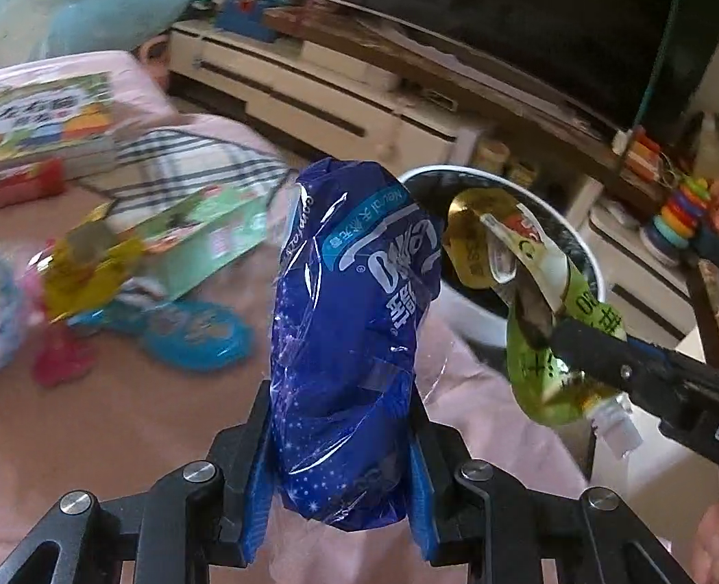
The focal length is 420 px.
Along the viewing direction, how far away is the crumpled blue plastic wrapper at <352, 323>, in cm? Around 10.7 centimetres
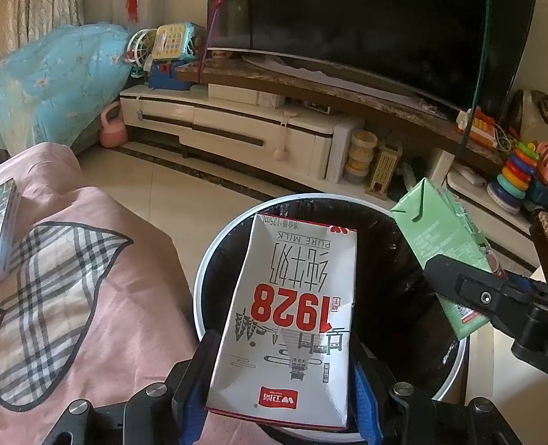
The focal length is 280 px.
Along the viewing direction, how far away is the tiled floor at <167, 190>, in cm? Around 110.7 centimetres
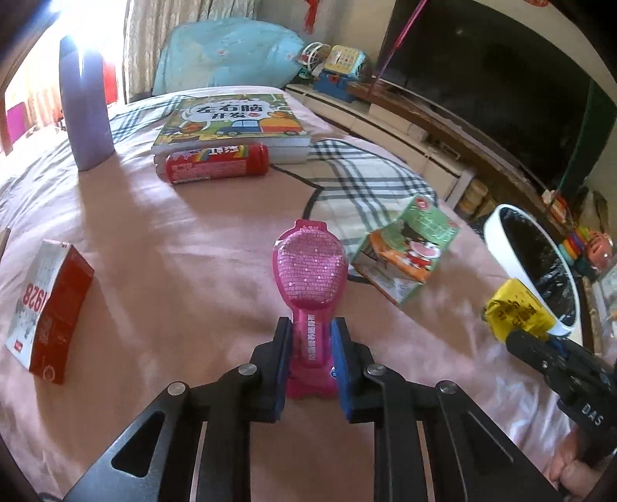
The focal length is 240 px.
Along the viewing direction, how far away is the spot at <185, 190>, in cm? Around 16.4 centimetres
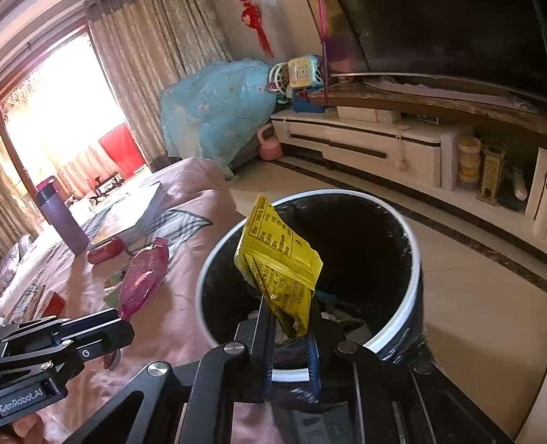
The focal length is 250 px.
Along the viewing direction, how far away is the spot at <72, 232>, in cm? Around 48.1 centimetres
